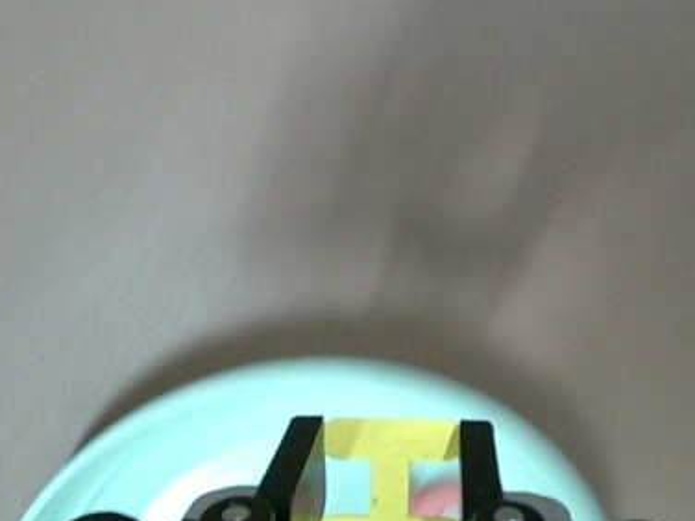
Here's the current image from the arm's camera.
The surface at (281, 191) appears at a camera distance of 22.7 cm.
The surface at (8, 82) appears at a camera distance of 22.1 cm.
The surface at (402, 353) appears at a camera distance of 23.8 cm.
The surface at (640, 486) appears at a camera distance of 24.9 cm.
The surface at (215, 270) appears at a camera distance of 23.3 cm.
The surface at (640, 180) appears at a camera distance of 22.5 cm.
